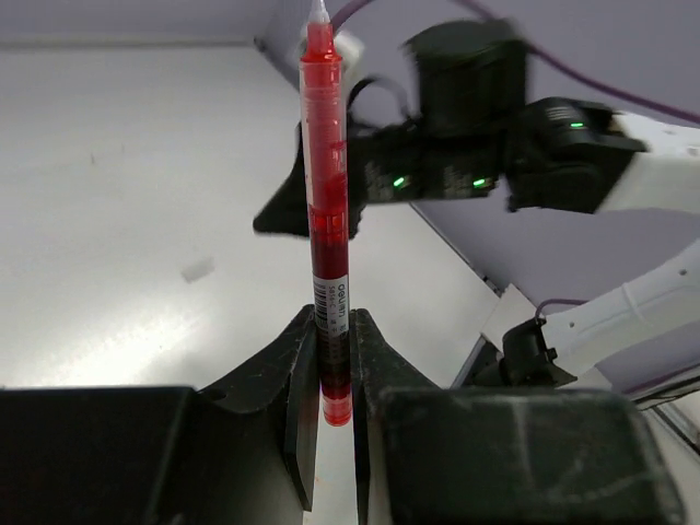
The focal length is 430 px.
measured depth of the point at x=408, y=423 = 3.3 centimetres
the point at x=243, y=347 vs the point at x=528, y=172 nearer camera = The point at x=528, y=172
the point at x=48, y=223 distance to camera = 42.7 centimetres
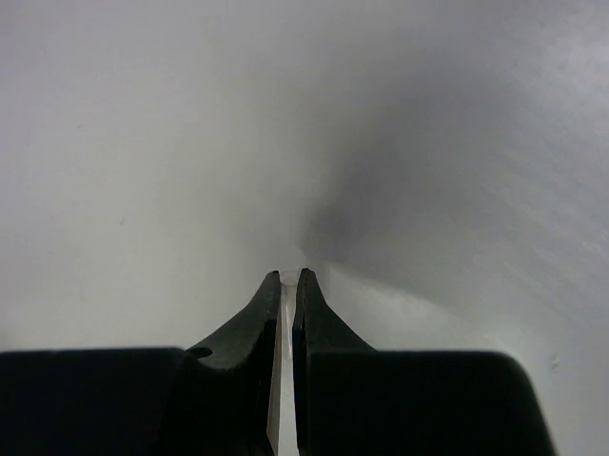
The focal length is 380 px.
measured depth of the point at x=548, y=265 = 12.9 centimetres
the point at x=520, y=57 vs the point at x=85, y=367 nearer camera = The point at x=85, y=367
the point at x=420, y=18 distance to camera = 12.3 centimetres
